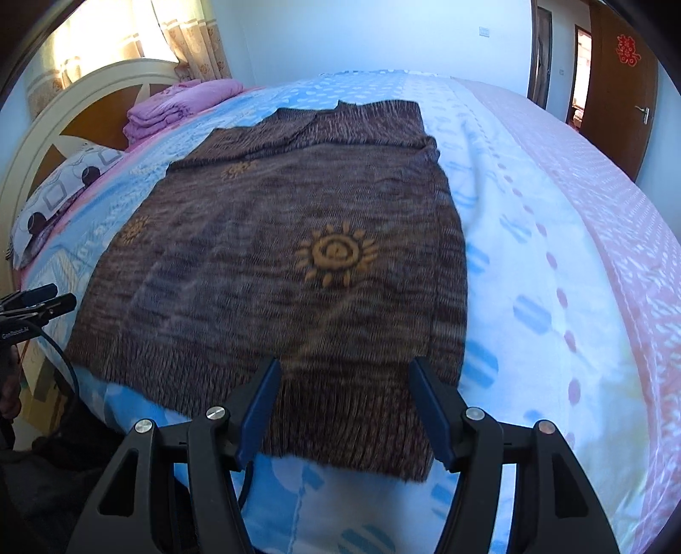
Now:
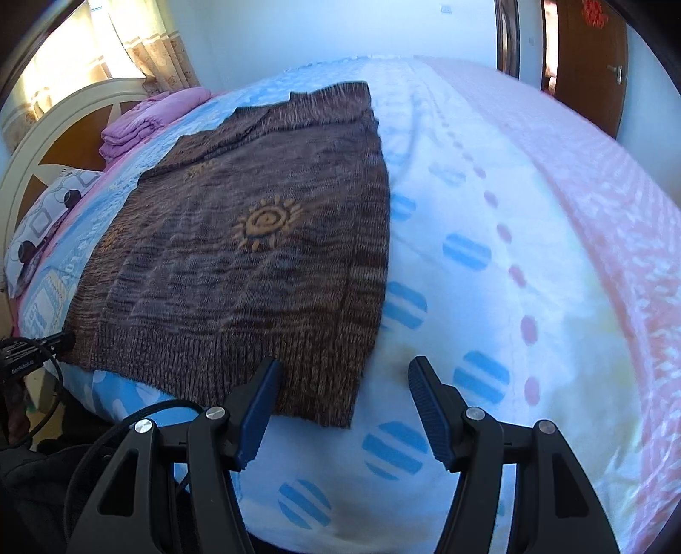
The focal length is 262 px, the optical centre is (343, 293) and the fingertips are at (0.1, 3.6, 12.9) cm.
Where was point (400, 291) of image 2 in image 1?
[476, 350]
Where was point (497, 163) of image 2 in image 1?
[554, 220]
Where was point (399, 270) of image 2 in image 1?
[475, 328]
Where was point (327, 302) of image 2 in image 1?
[411, 358]
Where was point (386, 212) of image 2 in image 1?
[464, 265]
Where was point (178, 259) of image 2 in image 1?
[226, 277]
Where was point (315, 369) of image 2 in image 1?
[402, 428]
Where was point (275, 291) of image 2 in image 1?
[354, 339]
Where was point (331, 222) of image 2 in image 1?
[411, 267]
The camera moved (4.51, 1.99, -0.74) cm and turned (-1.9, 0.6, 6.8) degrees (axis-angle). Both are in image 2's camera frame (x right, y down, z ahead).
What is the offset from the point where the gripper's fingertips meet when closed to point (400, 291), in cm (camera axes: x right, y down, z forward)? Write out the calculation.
Same point in image 1: (476, 350)
Lens distortion: too large to triangulate
Estimated depth ≈ 13.8 cm
Right of the camera = (x − centre x) × depth ÷ focal length = (400 − 343) × 13.8 ÷ 262 = 3.0 cm
Down from the camera = (y − centre y) × depth ÷ focal length = (291 − 293) × 13.8 ÷ 262 = -0.1 cm
Offset = (right, down, depth) − fingertips = (3.0, -0.1, 13.8) − (0.1, 3.6, 12.9) = (2.9, -3.7, 0.9) cm
Between the fingers? no
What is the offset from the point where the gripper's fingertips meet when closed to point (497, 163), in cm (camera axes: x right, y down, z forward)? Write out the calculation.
Same point in image 1: (554, 220)
Lens distortion: too large to triangulate
Estimated depth ≈ 18.4 cm
Right of the camera ≈ 13.8 cm
Down from the camera ≈ -11.6 cm
Offset = (right, down, depth) − fingertips = (13.8, -11.6, 18.4) − (0.1, 3.6, 12.9) = (13.7, -15.2, 5.5) cm
Between the fingers? no
